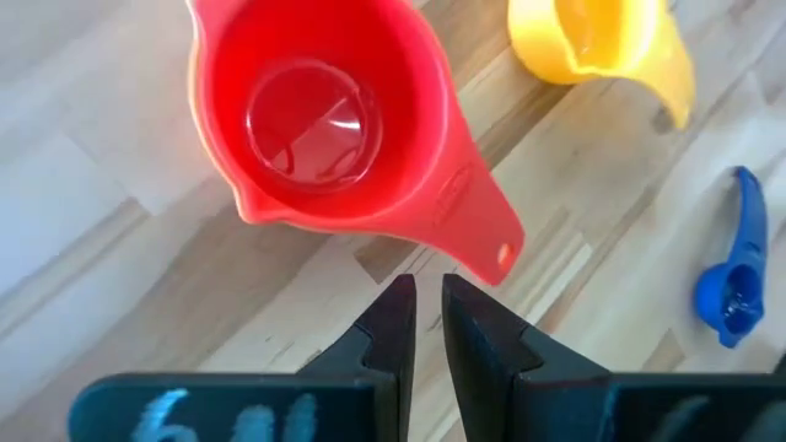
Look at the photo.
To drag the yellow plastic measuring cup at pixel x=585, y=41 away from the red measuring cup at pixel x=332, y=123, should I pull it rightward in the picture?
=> yes
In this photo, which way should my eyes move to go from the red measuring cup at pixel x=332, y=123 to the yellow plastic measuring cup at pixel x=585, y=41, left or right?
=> right
